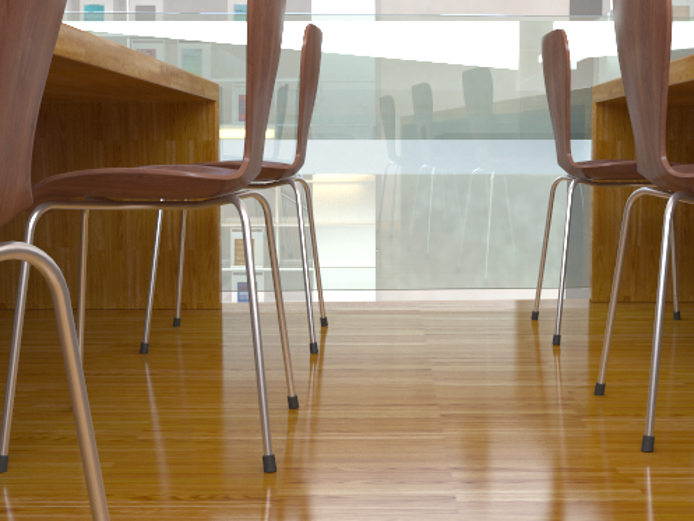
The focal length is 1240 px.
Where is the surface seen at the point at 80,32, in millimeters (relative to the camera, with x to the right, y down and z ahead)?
(-394, -337, 1854)

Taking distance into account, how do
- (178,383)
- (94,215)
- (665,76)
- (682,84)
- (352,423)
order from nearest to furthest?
1. (665,76)
2. (352,423)
3. (178,383)
4. (682,84)
5. (94,215)

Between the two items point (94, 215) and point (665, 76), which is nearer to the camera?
point (665, 76)

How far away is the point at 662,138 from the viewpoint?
5.96ft

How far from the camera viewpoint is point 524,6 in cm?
1322

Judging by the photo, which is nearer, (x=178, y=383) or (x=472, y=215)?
(x=178, y=383)

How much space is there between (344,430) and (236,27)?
1797 mm

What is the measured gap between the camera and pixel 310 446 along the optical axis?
5.89 feet

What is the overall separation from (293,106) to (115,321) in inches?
31.2

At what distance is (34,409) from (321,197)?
1534mm

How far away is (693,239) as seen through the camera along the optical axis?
11.3 ft

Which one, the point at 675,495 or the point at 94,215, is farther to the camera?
the point at 94,215

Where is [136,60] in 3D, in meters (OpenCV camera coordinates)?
(-0.38, -0.36, 2.26)

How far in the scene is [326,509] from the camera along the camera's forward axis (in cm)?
148

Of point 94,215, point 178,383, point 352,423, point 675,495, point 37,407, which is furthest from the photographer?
point 94,215

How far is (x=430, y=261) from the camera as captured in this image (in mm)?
3500

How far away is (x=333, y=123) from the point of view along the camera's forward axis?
3.45 m

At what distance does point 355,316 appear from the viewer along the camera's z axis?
3.20m

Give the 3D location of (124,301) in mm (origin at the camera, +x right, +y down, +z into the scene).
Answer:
(-597, 109, 3358)

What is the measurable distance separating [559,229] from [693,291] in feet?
1.36

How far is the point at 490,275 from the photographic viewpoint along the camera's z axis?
351cm

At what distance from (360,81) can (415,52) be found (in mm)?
172

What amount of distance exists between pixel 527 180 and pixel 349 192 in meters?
0.50
